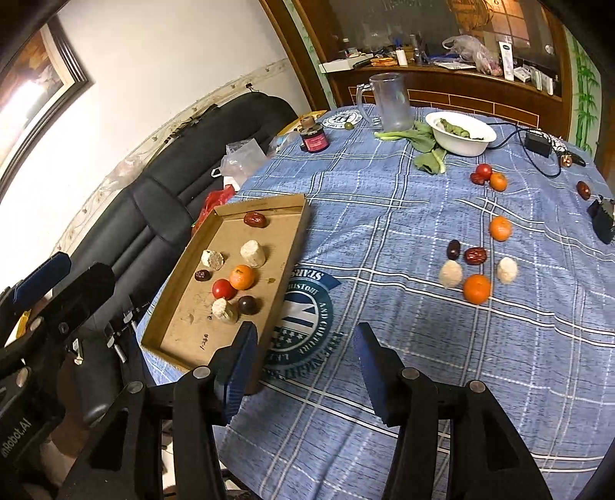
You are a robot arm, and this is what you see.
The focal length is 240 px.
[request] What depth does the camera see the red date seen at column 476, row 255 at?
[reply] 226 mm
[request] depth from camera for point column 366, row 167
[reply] 419 mm
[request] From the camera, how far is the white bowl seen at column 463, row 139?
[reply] 292 mm
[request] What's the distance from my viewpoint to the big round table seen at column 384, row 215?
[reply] 304 mm
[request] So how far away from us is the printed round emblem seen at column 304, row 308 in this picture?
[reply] 288 mm
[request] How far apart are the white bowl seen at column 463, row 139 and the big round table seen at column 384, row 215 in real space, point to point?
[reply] 221 mm
